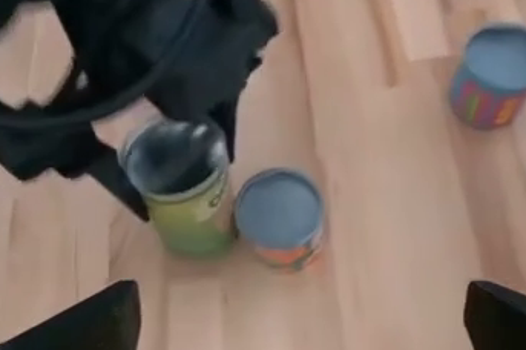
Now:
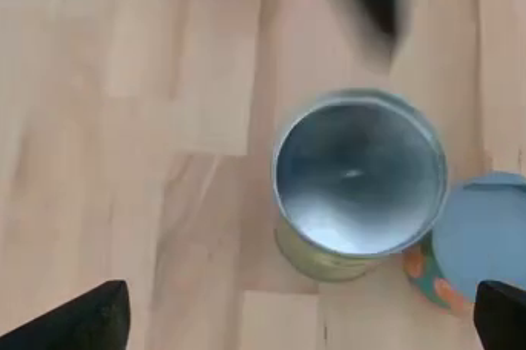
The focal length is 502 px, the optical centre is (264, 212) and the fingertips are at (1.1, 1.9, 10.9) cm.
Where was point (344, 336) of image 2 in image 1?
[238, 298]
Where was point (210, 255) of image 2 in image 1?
[143, 266]
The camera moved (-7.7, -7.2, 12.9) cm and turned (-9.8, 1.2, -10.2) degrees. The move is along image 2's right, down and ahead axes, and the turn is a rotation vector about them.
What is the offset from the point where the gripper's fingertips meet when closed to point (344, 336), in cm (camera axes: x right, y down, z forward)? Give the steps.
Match in image 1: (238, 298)
Lens distortion: small
Corrected for the turn = (238, 298) rotated by (9.8, -1.2, 10.2) degrees = (221, 205)
Parallax in y = 205 - 336 = -131 px
Pixels from centre = 205 - 212 = -7 px
Depth = (focal length · move down - pixels from centre · move ahead) / parallax = (502 · (-7.2) - (-7) · 12.9) / (-131) = (-3614.4 - (-90.3)) / (-131) = -3524.1 / (-131) = 26.9 cm
Right of the camera = (x - centre x) · depth / focal length = (344 - 264) · 26.9 / 502 = 4.3 cm
Down from the camera = (y - centre y) · depth / focal length = (336 - 212) · 26.9 / 502 = 6.6 cm
From the fingertips = (right, down, depth) - fingertips = (4.3, 6.6, 26.9) - (1.1, 1.9, 10.9) = (3.2, 4.7, 16.0) cm
If I closed now, would that point be between the fingertips? no
